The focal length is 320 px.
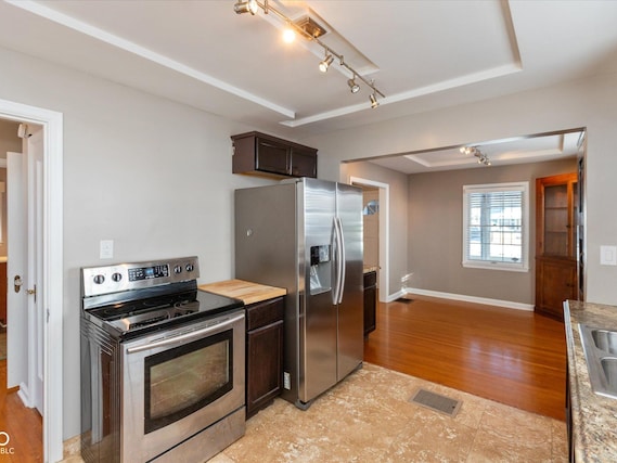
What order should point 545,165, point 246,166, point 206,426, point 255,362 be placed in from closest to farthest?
1. point 206,426
2. point 255,362
3. point 246,166
4. point 545,165

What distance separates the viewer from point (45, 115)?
1.96 m

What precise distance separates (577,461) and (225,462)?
1.88 metres

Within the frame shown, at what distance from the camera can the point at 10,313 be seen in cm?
273

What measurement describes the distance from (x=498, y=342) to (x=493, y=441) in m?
2.09

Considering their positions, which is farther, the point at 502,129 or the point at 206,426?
the point at 502,129

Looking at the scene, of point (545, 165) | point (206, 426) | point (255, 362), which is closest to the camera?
point (206, 426)

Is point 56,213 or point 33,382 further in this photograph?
point 33,382

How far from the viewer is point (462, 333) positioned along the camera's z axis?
13.8 ft

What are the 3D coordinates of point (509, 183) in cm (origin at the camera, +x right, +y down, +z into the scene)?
(337, -80, 542)

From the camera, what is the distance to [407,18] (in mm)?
1686

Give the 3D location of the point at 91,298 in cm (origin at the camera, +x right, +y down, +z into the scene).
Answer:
(-137, 43, 205)

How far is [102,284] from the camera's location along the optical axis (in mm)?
2102

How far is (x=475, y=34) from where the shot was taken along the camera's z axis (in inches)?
71.2

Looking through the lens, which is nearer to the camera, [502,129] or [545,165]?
[502,129]

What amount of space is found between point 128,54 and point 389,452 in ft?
9.59

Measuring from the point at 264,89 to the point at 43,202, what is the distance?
66.2 inches

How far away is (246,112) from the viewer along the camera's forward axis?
290 centimetres

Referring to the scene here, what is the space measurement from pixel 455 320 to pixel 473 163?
261 centimetres

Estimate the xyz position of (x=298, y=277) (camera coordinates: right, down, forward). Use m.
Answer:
(-0.08, 0.35, 2.50)

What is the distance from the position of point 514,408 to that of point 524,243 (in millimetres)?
3646

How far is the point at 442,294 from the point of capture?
614 centimetres

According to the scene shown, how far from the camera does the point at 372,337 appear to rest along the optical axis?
4102 millimetres
